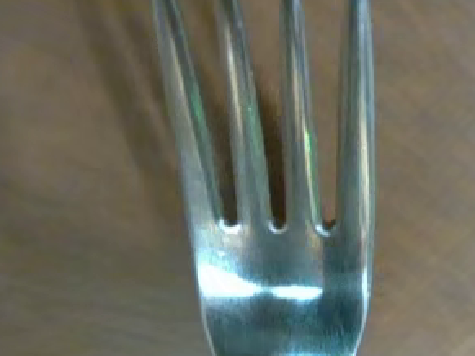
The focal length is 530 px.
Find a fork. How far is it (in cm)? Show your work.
Location: (284, 271)
Endpoints: (194, 259), (373, 244)
Size in the image = √((373 − 194)² + (259 − 244)²) = 180 px
True size ≈ 2.8 cm
Depth = focal length × true size / size in the image = 530 × 2.8 / 180 = 8.2 cm
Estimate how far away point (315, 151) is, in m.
0.077
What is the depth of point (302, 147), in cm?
7.7
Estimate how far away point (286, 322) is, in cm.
8.4
